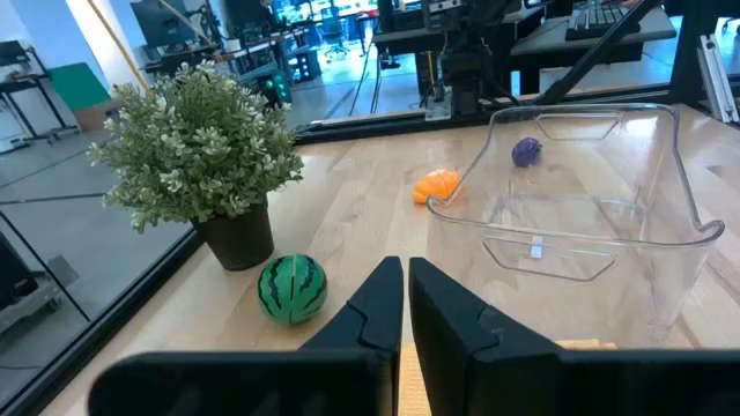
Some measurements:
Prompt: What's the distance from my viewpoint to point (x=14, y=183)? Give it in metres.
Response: 4.113 m

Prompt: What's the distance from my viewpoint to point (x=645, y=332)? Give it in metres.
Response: 0.255 m

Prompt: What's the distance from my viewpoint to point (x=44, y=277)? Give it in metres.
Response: 2.024 m

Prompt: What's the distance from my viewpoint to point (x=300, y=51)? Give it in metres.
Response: 4.792 m

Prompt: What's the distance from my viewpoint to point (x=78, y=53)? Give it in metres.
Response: 4.660 m

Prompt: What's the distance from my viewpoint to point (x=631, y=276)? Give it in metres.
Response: 0.224 m

